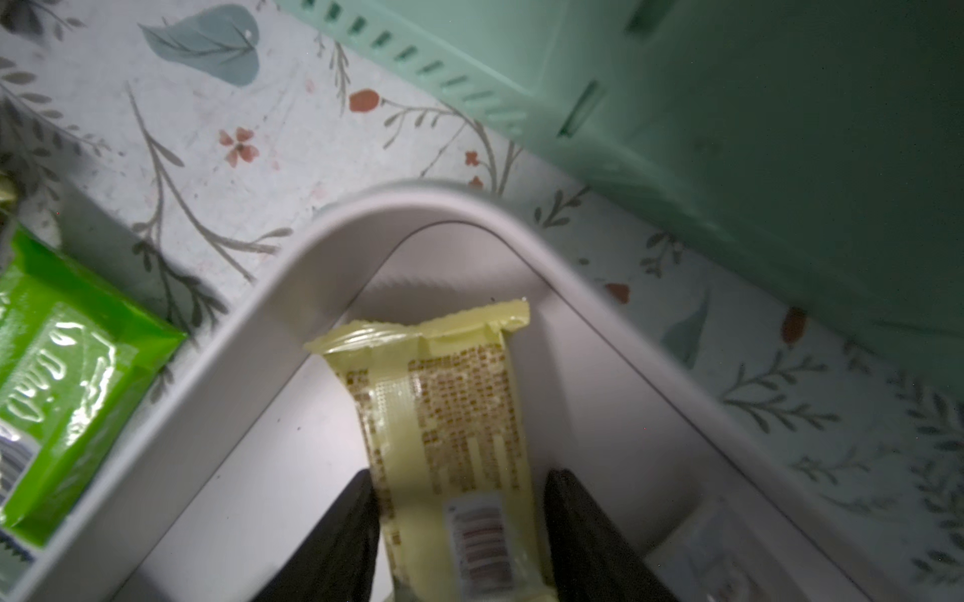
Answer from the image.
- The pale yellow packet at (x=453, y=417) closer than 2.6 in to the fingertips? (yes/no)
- Yes.
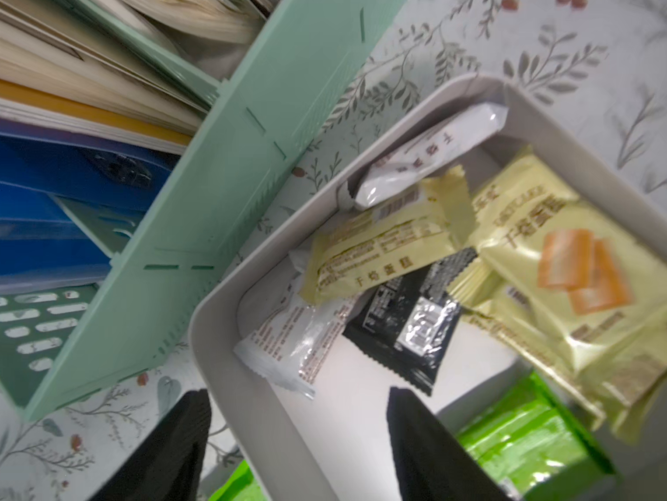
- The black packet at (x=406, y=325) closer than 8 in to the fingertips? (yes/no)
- Yes.
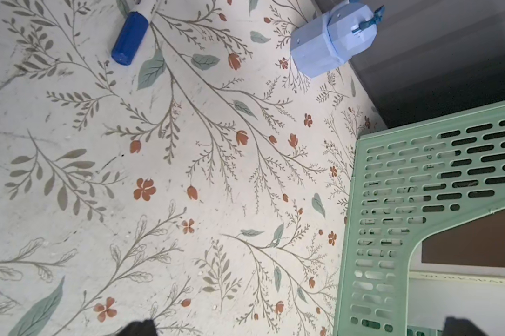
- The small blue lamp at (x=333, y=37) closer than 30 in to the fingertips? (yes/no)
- Yes.
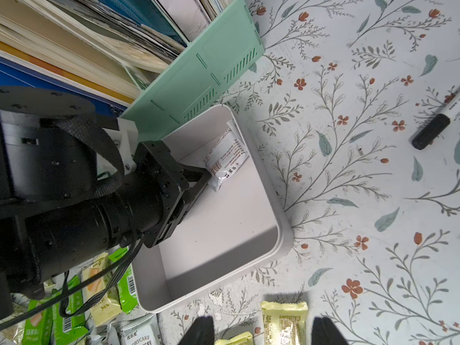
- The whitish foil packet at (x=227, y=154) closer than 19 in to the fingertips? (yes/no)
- Yes.
